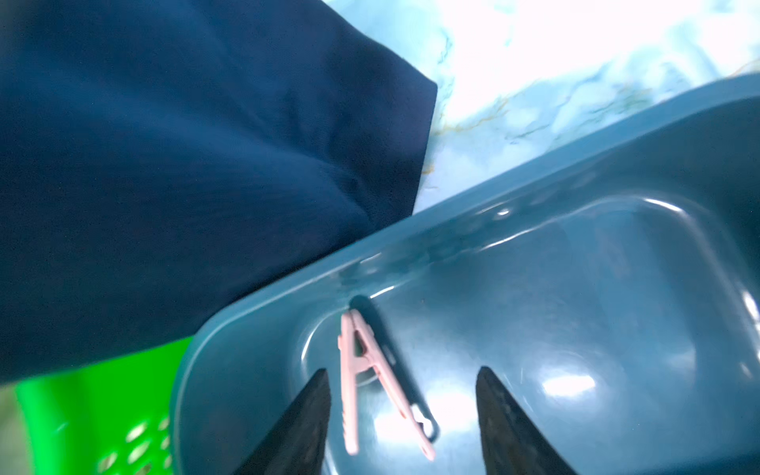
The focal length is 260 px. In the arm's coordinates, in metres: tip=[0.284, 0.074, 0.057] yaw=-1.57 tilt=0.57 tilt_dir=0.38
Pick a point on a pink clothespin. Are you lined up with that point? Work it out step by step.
Pink clothespin: pixel (354, 327)
Spot straight below the gripper: (417, 340)
Error right in the picture ≈ -0.032 m
Error up in the picture ≈ 0.006 m
Picture right, in the arm's axes = (cos(yaw), sin(yaw)) = (cos(-1.57), sin(-1.57)) = (0.001, -1.000)
Picture up, in the arm's axes = (-sin(yaw), cos(yaw)) = (1.000, 0.001)
Move = error right * picture right + error up * picture up = -0.032 * (0.001, -1.000) + 0.006 * (1.000, 0.001) = (0.006, 0.032) m
Goal = tip + move = (0.284, 0.074) + (0.006, 0.032) = (0.290, 0.106) m
Distance to move = sqrt(0.006^2 + 0.032^2) = 0.033 m
Lined up (within 0.02 m)? 0.033 >= 0.02, so no
